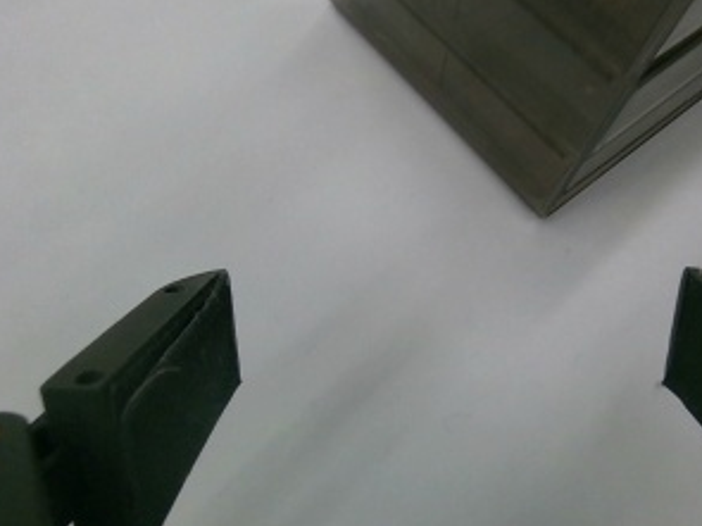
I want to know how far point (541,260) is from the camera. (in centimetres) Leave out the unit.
17.9
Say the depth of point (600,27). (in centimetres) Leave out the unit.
11.6
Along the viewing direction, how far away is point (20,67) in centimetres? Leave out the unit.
21.4
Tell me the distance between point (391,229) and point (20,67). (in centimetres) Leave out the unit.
15.9
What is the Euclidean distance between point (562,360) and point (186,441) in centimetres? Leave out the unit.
12.7
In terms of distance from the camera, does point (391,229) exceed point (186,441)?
yes
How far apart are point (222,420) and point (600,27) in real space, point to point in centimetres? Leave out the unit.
14.9
